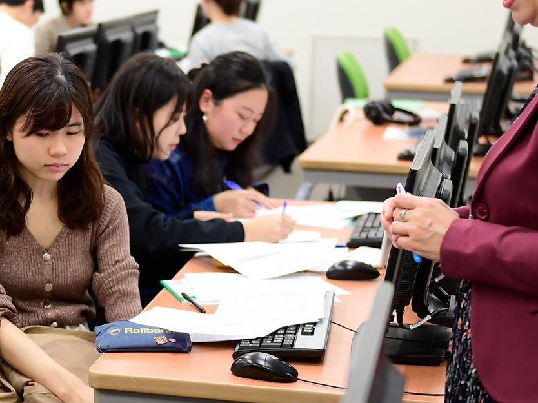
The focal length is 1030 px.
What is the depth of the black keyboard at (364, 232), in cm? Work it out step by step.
Edges: (350, 233), (383, 233)
Real size ≈ 8.8 cm
Size in pixels = 383 − 350 = 33 px
Distance from the camera = focal length × real size ÷ size in pixels = 1030 × 8.8 ÷ 33 = 274.7 cm
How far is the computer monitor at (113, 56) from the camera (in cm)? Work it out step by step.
Edges: (106, 21), (98, 95)
Real size ≈ 35.3 cm
Size in pixels = √((106 − 98)² + (95 − 21)²) = 74 px
Distance from the camera = focal length × real size ÷ size in pixels = 1030 × 35.3 ÷ 74 = 491.3 cm
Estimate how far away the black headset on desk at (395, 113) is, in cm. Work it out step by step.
Edges: (364, 115), (420, 116)
Real size ≈ 24.2 cm
Size in pixels = √((420 − 364)² + (116 − 115)²) = 56 px
Distance from the camera = focal length × real size ÷ size in pixels = 1030 × 24.2 ÷ 56 = 445.1 cm
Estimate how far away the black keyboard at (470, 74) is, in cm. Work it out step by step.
Edges: (445, 77), (488, 75)
Real size ≈ 22.9 cm
Size in pixels = √((488 − 445)² + (77 − 75)²) = 43 px
Distance from the camera = focal length × real size ÷ size in pixels = 1030 × 22.9 ÷ 43 = 548.5 cm
